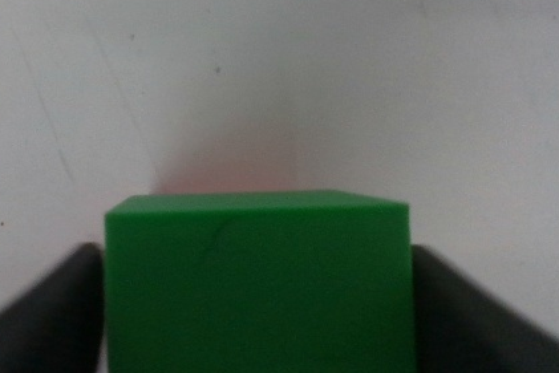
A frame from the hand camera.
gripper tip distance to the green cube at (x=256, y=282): 0.7 inches.
